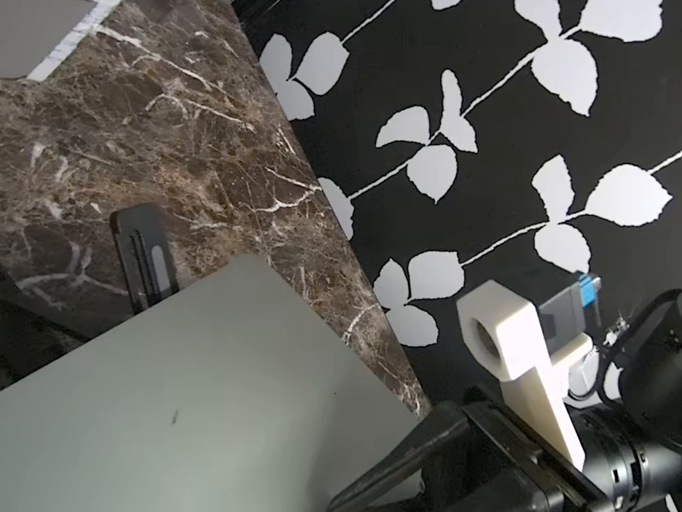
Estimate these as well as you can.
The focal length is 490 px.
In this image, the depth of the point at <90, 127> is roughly 0.433 m.
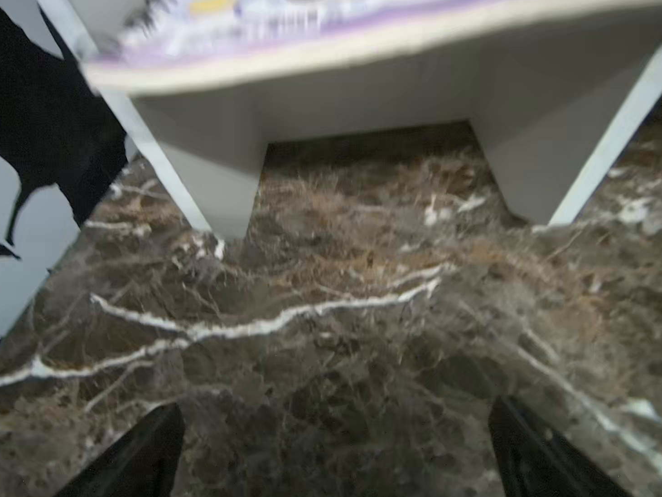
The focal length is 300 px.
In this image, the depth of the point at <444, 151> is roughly 0.239 m.
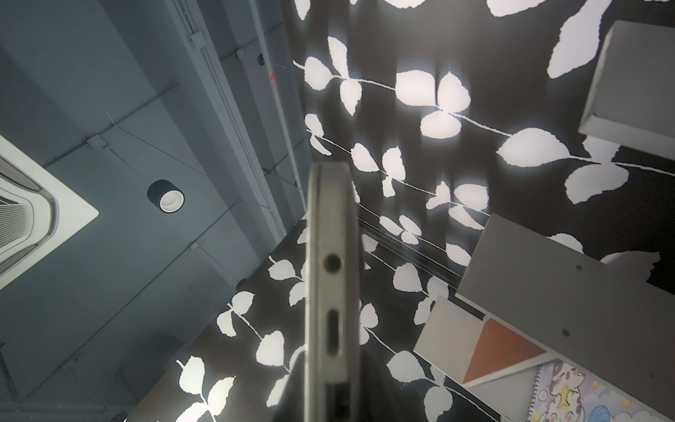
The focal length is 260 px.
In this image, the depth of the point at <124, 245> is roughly 2.306 m.
